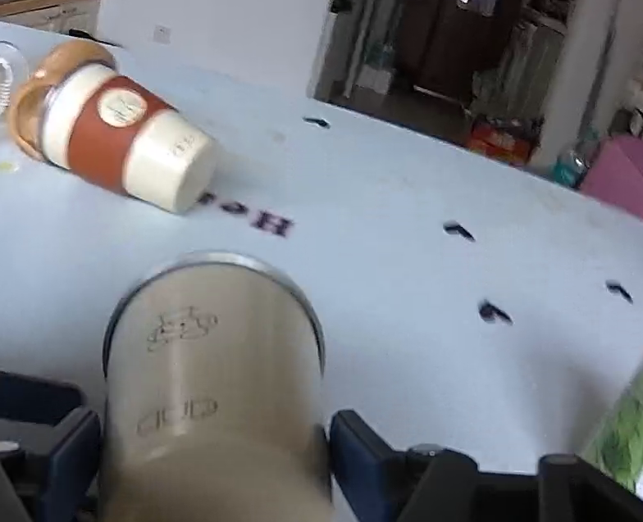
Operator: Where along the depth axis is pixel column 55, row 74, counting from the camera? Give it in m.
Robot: approx. 0.393 m
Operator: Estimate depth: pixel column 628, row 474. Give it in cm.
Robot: approx. 22.8 cm
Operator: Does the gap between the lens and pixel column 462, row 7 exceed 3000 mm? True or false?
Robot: true
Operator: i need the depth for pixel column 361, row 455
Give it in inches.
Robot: approx. 4.3 in
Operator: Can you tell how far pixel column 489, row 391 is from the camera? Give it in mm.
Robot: approx. 327 mm
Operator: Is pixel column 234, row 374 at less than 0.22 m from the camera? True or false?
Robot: true
